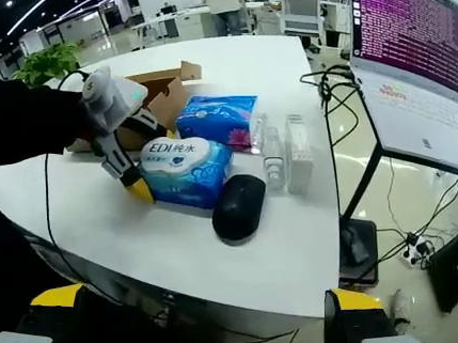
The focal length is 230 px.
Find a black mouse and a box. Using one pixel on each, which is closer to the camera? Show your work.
Black mouse: at (236, 218), depth ≈ 26.8 cm
Box: at (167, 99), depth ≈ 41.7 cm
Depths: 26.8 < 41.7
Closer: black mouse
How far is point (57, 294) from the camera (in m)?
0.090
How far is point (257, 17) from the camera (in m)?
2.355
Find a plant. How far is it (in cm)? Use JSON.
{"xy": [52, 62], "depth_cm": 77.3}
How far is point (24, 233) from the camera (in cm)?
39.3
